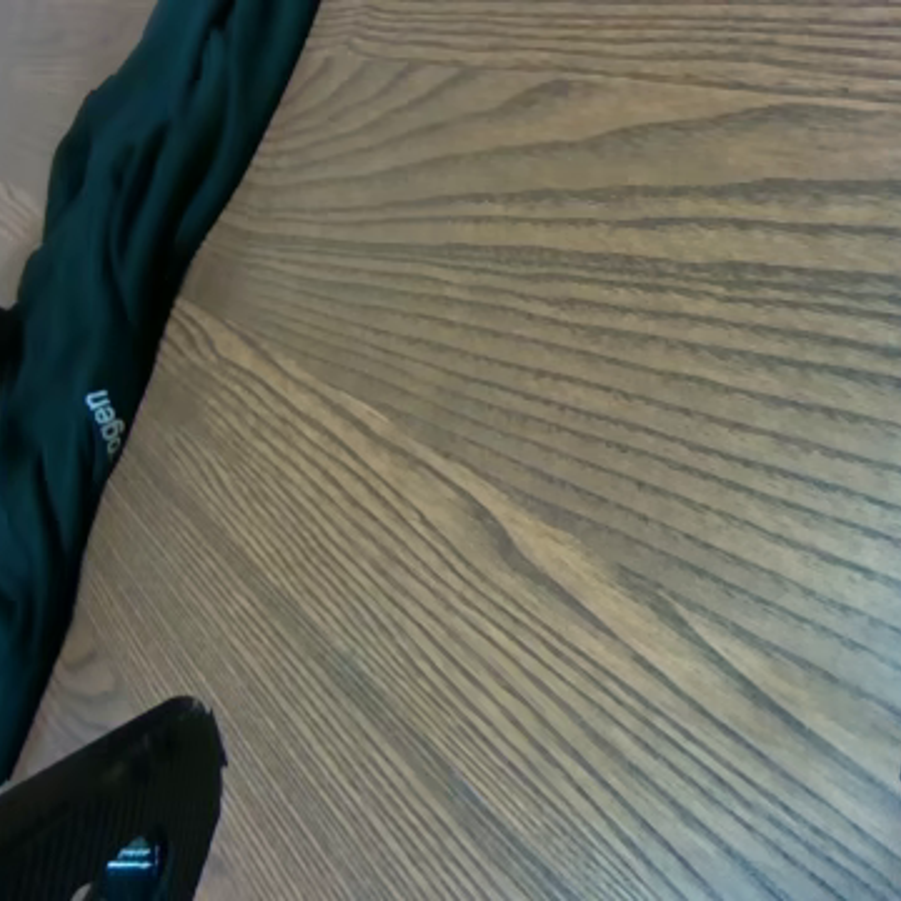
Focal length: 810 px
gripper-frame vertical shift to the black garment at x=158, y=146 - 4.2 centimetres up
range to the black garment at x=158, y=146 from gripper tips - 38.4 centimetres
